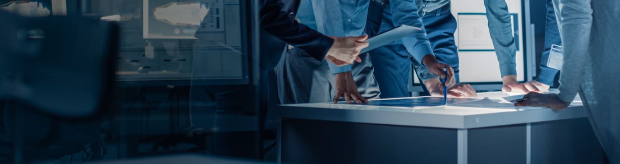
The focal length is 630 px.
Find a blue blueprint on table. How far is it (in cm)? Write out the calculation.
Location: (415, 102)
Edge pixels: (338, 103), (478, 99)
Size in pixels = sqrt((478 - 338)**2 + (103 - 99)**2) = 140 px
Real size ~ 75.0 cm
Depth = focal length * real size / size in pixels = 630 * 75.0 / 140 = 337.5 cm
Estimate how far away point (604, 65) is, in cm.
284.0
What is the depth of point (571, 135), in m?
2.91
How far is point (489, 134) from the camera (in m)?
2.60
